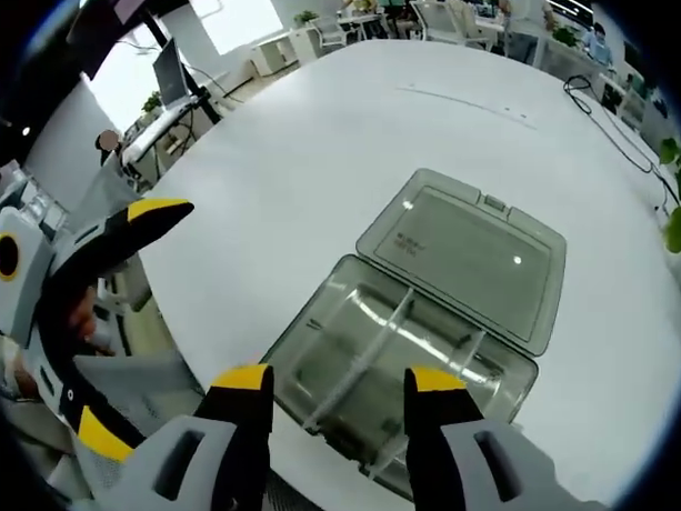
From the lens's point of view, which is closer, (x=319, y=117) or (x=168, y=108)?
(x=319, y=117)

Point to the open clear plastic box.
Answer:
(306,348)

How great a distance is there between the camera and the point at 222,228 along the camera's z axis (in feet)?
0.963

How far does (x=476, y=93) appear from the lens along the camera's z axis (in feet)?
1.059

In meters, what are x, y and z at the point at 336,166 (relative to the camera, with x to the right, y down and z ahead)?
(-0.006, -0.116, 0.290)

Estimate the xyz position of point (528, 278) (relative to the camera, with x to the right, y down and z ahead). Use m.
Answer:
(0.147, 0.016, 0.141)

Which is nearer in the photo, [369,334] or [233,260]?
[369,334]

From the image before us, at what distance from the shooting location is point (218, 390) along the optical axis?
0.235ft

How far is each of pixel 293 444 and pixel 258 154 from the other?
1.339 feet

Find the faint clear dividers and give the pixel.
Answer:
(367, 352)

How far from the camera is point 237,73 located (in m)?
3.103

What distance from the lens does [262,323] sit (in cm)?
21.1

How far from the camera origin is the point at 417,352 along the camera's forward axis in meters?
0.164

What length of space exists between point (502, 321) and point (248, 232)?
0.278 metres

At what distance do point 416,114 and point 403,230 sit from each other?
24.9 cm

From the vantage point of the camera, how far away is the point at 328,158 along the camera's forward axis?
0.993ft

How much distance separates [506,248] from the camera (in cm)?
15.9

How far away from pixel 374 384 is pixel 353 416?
0.102 feet
